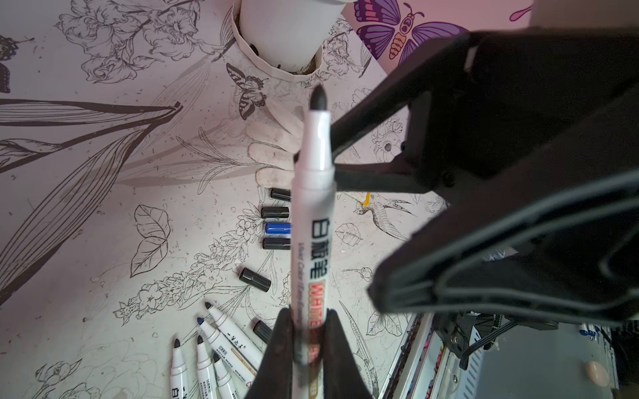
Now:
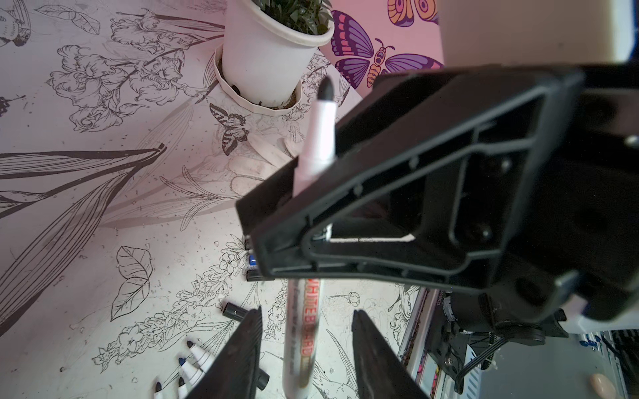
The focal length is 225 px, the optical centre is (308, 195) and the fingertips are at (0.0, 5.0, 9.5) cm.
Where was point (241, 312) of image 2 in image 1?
[258, 278]
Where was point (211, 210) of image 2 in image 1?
[228, 175]
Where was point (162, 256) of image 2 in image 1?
[180, 217]
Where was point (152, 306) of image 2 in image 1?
[170, 266]
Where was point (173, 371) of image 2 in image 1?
[191, 329]
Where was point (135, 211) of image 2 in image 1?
[152, 170]
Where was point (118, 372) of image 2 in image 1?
[139, 326]
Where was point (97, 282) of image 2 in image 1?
[116, 238]
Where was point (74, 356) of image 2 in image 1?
[96, 308]
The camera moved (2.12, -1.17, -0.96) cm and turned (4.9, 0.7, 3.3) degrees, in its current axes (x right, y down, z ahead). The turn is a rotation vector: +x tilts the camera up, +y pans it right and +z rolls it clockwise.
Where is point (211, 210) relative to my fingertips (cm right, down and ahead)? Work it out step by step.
Match in image 1: (228, 175)
Lens distortion: small
Corrected for the turn = (228, 175) rotated by (-4.9, -0.7, -3.3) degrees = (225, 199)
Parallax in x = 225 - 211 = 14 px
Pixels from centre = 225 - 308 = -83 px
Depth = (focal length * move right - pixels from centre * move ahead) / parallax = (225 * 2.12 - (-83) * (-0.96)) / 14 = (477 - 79.68) / 14 = 397.32 / 14 = 28.4 cm
Right of the camera = (x - centre x) * depth / focal length = (211 - 308) * 28.4 / 225 = -12.2 cm
Down from the camera = (y - centre y) * depth / focal length = (210 - 195) * 28.4 / 225 = 1.9 cm
From the fingertips = (right, down, depth) - fingertips = (-12.2, 1.9, 28.4) - (0.0, 5.0, 9.5) = (-12.2, -3.1, 18.9) cm
Would the fingertips close on that exact spot? no
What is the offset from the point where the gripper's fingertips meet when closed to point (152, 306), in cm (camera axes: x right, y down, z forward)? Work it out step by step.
Match in image 1: (170, 266)
Lens distortion: small
Corrected for the turn = (170, 266) rotated by (-4.9, -0.7, -3.3) degrees = (167, 297)
Parallax in x = 167 - 152 = 15 px
Pixels from centre = 167 - 308 = -141 px
Depth = (focal length * move right - pixels from centre * move ahead) / parallax = (225 * 2.12 - (-141) * (-0.96)) / 15 = (477 - 135.36) / 15 = 341.64 / 15 = 22.8 cm
Right of the camera ≈ -15.9 cm
Down from the camera ≈ 10.6 cm
From the fingertips = (right, down, depth) - fingertips = (-15.9, 10.6, 22.8) - (0.0, 5.0, 9.5) = (-15.9, 5.6, 13.3) cm
Would the fingertips close on that exact spot? no
